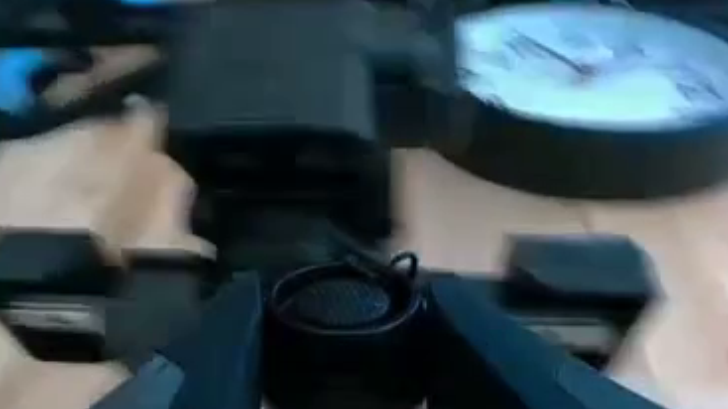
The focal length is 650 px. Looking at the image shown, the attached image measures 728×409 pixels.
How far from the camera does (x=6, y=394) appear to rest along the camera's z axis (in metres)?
0.283

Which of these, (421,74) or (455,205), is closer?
(421,74)

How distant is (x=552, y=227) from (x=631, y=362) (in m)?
0.097

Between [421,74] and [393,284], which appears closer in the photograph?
[393,284]

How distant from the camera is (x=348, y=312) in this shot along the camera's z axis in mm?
95

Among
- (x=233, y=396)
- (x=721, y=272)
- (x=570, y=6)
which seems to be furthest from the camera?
(x=570, y=6)

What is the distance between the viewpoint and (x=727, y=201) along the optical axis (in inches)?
15.33

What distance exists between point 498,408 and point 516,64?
40.7 centimetres

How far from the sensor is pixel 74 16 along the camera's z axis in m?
0.549

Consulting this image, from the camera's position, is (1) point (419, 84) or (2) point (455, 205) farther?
(2) point (455, 205)

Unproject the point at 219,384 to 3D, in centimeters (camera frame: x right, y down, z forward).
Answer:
(-1.6, 1.9, 6.8)

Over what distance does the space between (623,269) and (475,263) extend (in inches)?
6.59

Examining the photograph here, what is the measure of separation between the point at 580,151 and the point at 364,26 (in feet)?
0.739

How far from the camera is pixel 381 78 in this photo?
0.173 m

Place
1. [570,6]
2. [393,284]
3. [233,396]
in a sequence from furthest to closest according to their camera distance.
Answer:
[570,6] → [393,284] → [233,396]

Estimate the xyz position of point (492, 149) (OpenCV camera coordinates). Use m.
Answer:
(0.076, -0.033, 0.393)

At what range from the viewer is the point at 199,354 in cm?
7.3

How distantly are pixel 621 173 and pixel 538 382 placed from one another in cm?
32.6

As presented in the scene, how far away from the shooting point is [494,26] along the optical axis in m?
0.494

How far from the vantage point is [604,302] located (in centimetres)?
17.6

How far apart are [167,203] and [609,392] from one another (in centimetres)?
36.6

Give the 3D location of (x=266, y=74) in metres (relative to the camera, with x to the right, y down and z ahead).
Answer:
(-0.026, -0.034, 0.166)

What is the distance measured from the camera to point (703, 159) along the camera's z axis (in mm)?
371
